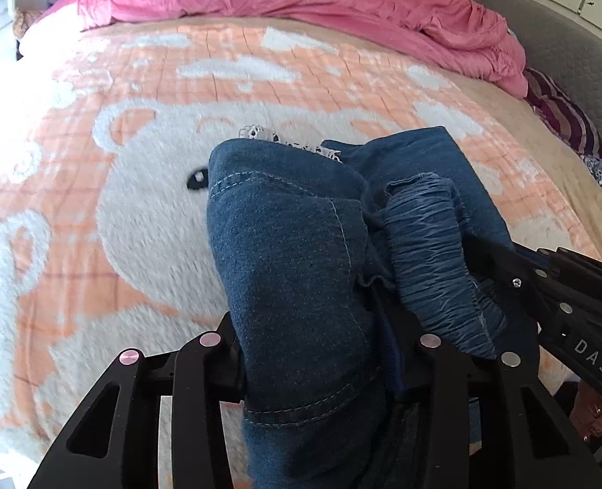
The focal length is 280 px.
Please report the distance between the lens and the gathered elastic waistband. Answer in inches. A rough figure will do. Answer: about 4 inches
Work out how far the spot at pixel (336, 224) is from the camera's viewpoint. Answer in inches. A rough figure will do. Answer: about 4 inches
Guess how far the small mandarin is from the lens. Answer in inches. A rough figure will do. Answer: small mandarin not found
